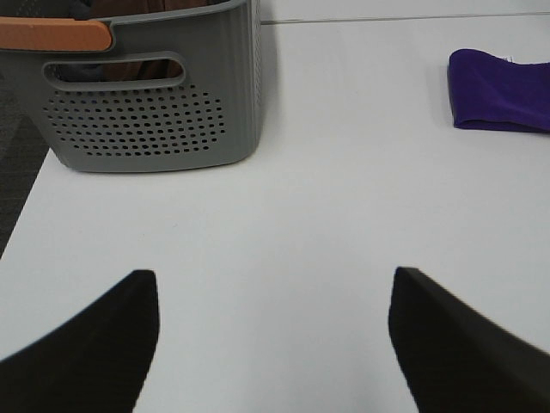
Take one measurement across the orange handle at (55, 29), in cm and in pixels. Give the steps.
Actual size ≈ 2.5 cm
Opposite edges: (55, 51), (56, 18)
Size in the image = √((56 − 55)² + (51 − 18)²) = 33 px
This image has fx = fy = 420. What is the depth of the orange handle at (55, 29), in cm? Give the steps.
Depth = focal length × actual size / size in the image = 420 × 2.5 / 33 = 31.8 cm
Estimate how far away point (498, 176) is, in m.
0.459
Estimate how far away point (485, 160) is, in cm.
47.5
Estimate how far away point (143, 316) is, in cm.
10.7
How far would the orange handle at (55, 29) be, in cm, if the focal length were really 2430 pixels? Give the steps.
Depth = focal length × actual size / size in the image = 2430 × 2.5 / 33 = 184.1 cm
